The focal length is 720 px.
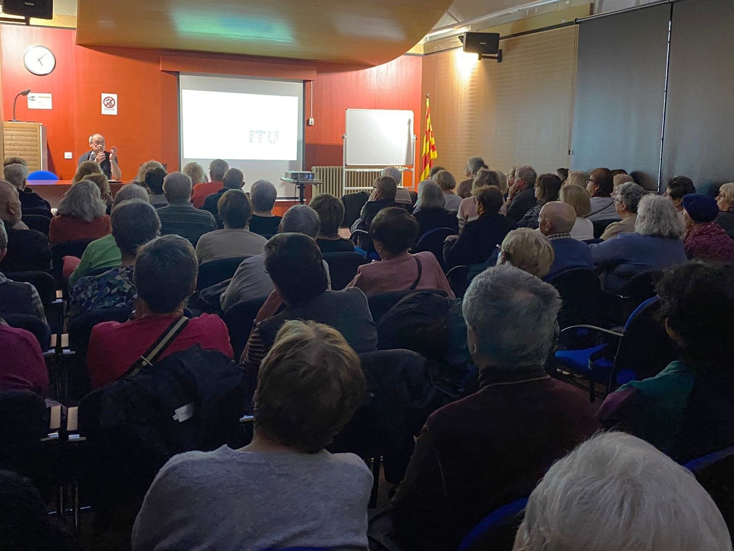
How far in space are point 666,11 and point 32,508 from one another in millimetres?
9297

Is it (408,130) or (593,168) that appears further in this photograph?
(408,130)

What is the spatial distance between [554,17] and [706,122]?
3.29 metres

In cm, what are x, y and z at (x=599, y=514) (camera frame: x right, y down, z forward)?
(25, 25, 76)

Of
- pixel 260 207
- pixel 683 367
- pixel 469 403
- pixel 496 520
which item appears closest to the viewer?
pixel 496 520

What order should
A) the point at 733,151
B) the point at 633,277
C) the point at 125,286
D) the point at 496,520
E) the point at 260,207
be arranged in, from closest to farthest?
the point at 496,520
the point at 125,286
the point at 633,277
the point at 260,207
the point at 733,151

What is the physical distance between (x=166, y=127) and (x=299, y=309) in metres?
10.7

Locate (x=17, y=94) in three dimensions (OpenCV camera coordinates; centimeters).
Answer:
(-560, -289, 1163)

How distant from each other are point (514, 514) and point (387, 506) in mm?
1548

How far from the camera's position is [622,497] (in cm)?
77

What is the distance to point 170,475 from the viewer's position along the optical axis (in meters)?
1.28

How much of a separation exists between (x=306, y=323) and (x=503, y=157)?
10.8 meters

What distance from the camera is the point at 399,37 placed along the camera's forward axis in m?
11.3

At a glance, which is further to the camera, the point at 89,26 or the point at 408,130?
the point at 408,130

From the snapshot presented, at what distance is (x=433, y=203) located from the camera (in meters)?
6.15

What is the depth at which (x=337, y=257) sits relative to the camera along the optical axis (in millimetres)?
4046

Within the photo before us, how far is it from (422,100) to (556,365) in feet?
38.6

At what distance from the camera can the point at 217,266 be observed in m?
3.88

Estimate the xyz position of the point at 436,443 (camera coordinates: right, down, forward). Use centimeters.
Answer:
(16, 38, 161)

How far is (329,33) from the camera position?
11097mm

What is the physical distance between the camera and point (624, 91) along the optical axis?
9.45 m

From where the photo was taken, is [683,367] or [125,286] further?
[125,286]

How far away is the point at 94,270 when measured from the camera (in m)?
3.60
